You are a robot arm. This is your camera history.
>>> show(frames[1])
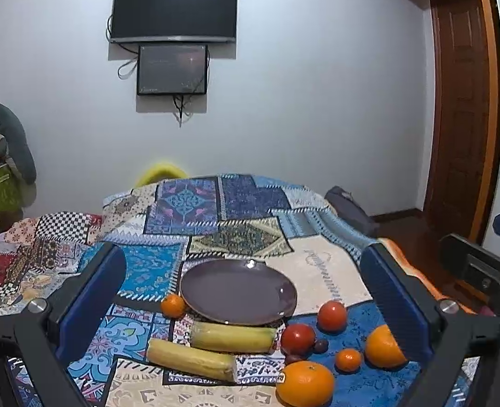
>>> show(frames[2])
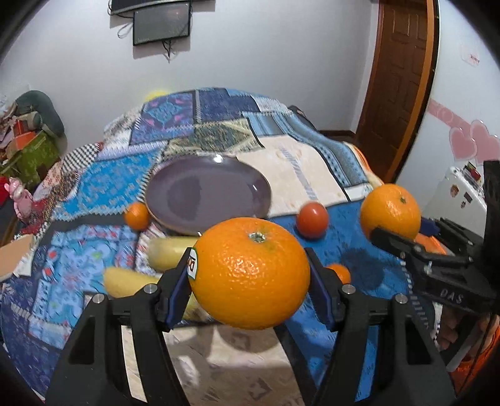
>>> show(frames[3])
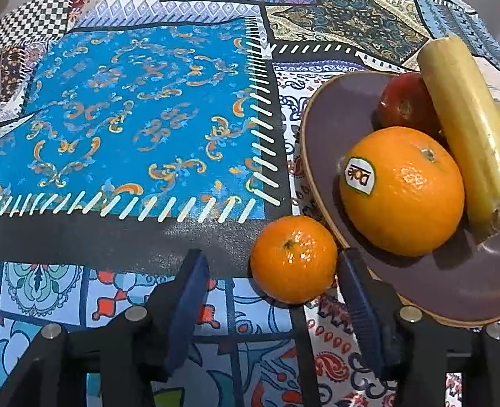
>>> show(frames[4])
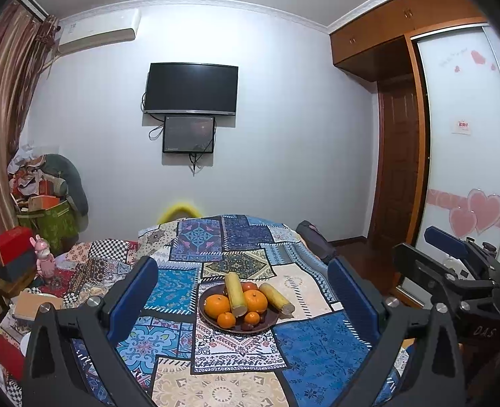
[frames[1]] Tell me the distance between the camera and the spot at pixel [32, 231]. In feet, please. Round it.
about 3 ft
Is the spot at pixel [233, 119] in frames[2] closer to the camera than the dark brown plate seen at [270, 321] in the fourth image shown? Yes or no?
no
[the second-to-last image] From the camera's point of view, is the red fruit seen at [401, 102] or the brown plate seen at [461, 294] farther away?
the red fruit
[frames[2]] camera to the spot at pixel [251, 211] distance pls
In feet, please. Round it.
about 1 ft
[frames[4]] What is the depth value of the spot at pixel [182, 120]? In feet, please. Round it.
about 5 ft
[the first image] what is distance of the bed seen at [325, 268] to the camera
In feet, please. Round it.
about 2 ft
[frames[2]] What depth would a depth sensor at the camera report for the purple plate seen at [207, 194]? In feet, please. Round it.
about 1 ft
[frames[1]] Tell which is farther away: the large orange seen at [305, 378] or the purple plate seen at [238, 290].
the purple plate
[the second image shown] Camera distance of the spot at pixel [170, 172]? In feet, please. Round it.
about 1 ft
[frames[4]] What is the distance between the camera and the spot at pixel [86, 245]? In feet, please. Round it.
about 3 ft
